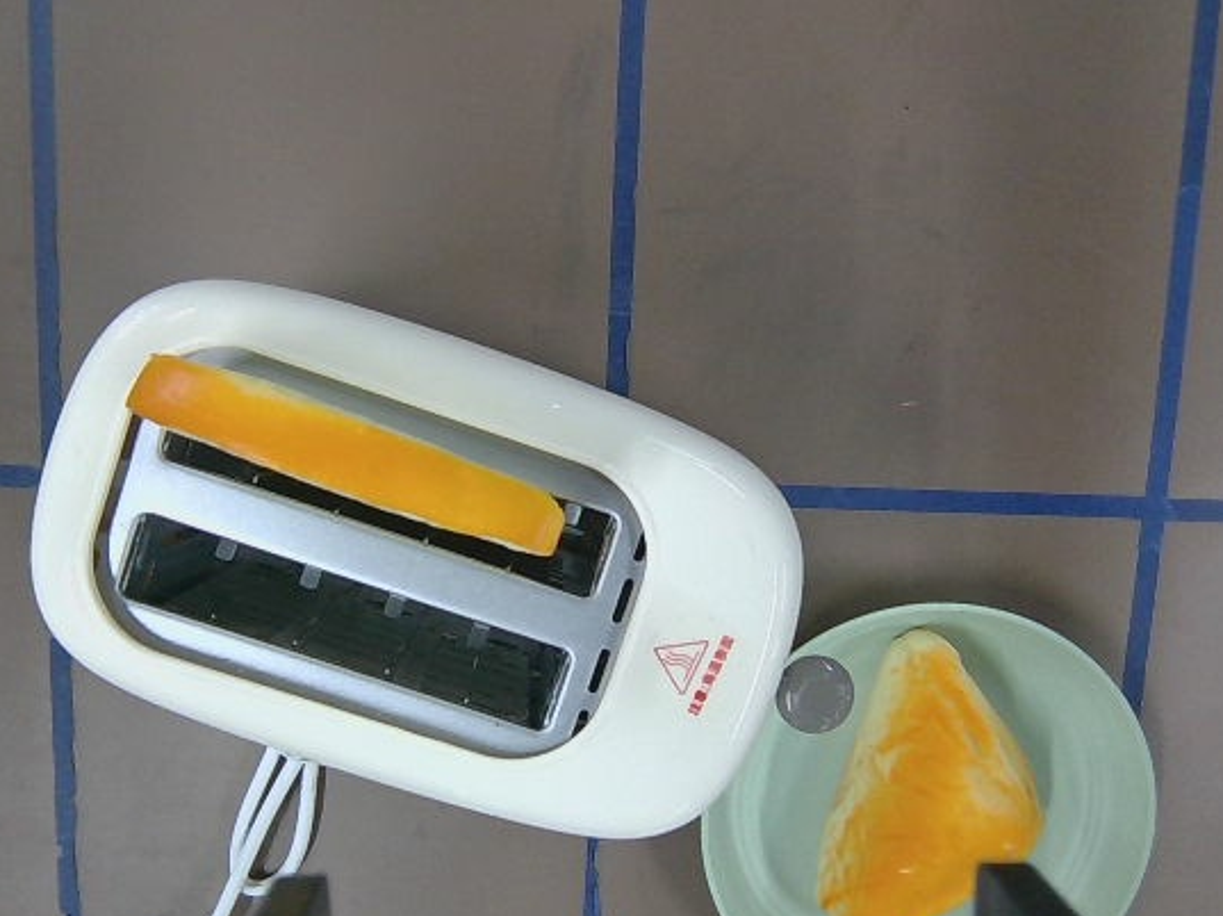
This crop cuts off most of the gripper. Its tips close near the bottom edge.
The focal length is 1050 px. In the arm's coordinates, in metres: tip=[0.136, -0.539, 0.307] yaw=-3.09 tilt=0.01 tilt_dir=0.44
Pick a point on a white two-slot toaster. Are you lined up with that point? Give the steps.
White two-slot toaster: pixel (586, 689)
Where the gripper would land: (614, 663)
Gap right in the picture ~ -0.008 m
Gap up in the picture ~ -0.009 m
Picture right, in the arm's axes = (cos(yaw), sin(yaw)) = (cos(-3.09), sin(-3.09)) = (-0.999, -0.052)
Picture up, in the arm's axes = (-sin(yaw), cos(yaw)) = (0.052, -0.999)
Move = gap right * picture right + gap up * picture up = -0.008 * (-0.999, -0.052) + (-0.009) * (0.052, -0.999) = (0.008, 0.009) m
Goal = tip + move = (0.136, -0.539) + (0.008, 0.009) = (0.144, -0.530) m
Distance to move = sqrt(0.008**2 + 0.009**2) = 0.012 m
Lined up (within 0.02 m)? 0.012 < 0.02, so yes
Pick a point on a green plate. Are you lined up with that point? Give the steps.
Green plate: pixel (1066, 712)
Where the gripper would land: (614, 663)
Gap right in the picture ~ 0.207 m
Gap up in the picture ~ -0.066 m
Picture right, in the arm's axes = (cos(yaw), sin(yaw)) = (cos(-3.09), sin(-3.09)) = (-0.999, -0.052)
Picture up, in the arm's axes = (-sin(yaw), cos(yaw)) = (0.052, -0.999)
Move = gap right * picture right + gap up * picture up = 0.207 * (-0.999, -0.052) + (-0.066) * (0.052, -0.999) = (-0.210, 0.055) m
Goal = tip + move = (0.136, -0.539) + (-0.210, 0.055) = (-0.074, -0.484) m
Distance to move = sqrt((-0.210)**2 + 0.055**2) = 0.217 m
Lined up (within 0.02 m)? 0.217 >= 0.02, so no
